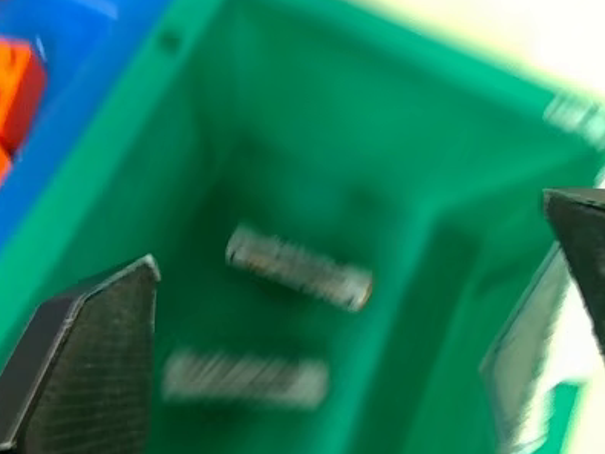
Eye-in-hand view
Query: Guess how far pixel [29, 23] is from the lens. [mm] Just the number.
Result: 219
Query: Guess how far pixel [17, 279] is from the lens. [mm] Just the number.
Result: 122
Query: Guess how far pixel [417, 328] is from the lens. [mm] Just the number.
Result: 213
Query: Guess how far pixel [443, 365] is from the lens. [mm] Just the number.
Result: 206
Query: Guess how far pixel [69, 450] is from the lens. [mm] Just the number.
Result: 68
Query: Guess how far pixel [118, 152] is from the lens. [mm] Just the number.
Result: 135
